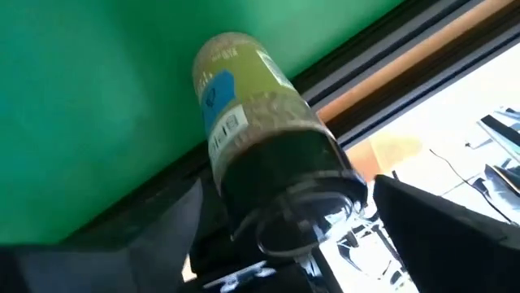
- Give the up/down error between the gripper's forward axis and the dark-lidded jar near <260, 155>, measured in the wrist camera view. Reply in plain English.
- In end-effector coordinates, the vertical delta from the gripper's pointing axis to the dark-lidded jar near <260, 155> is 1.0 inches up.
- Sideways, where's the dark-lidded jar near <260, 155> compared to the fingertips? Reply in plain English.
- I need to move sideways to line up with the dark-lidded jar near <260, 155>, and the move is 0.4 inches to the left.
